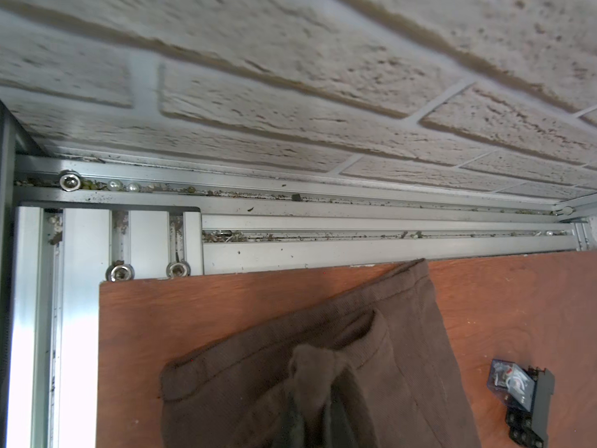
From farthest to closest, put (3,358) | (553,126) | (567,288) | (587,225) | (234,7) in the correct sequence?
(587,225), (567,288), (553,126), (3,358), (234,7)

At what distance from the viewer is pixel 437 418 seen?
0.688 feet

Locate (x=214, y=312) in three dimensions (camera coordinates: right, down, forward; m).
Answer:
(-0.047, 0.048, 0.159)

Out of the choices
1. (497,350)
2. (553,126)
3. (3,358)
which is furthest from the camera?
(497,350)

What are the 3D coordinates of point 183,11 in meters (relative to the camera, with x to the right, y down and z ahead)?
(-0.039, -0.068, 0.100)

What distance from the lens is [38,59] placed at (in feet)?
0.381

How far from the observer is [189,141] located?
182mm

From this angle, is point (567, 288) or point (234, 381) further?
point (567, 288)

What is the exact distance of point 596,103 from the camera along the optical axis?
0.169 meters

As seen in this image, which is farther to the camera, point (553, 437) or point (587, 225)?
point (587, 225)

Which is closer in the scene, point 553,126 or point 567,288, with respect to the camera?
point 553,126

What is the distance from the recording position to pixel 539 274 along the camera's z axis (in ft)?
1.060

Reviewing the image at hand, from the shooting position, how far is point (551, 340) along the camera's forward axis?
30.7 centimetres

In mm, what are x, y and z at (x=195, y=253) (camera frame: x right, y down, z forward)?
(-65, 18, 178)

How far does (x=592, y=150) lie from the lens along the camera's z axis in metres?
0.245

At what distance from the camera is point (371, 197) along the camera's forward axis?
0.919 feet

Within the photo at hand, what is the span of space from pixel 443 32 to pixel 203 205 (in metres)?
0.169

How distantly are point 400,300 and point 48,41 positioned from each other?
0.778 ft

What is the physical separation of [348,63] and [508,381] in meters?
0.286

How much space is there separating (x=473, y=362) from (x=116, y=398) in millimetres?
276

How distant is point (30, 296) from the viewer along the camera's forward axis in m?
0.142

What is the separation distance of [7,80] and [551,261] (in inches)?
20.20

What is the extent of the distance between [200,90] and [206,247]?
0.287 feet
